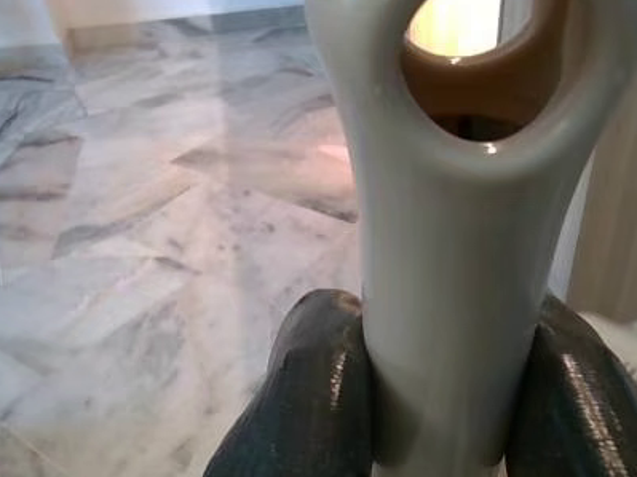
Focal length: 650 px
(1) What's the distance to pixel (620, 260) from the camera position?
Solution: 1025 millimetres
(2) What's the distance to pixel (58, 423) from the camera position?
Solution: 1062 millimetres
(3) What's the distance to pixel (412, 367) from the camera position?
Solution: 74 millimetres
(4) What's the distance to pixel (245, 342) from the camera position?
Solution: 1171 millimetres
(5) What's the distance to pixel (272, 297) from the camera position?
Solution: 1270 millimetres
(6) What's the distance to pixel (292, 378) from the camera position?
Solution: 71 millimetres
